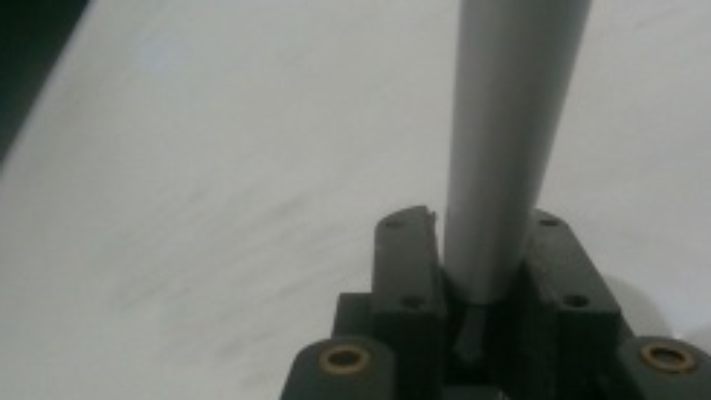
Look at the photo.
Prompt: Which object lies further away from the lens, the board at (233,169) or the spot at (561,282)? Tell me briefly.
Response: The board at (233,169) is more distant.

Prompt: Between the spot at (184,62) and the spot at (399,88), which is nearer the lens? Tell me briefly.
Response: the spot at (399,88)

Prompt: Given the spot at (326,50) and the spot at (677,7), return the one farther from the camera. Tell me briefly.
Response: Farther: the spot at (326,50)

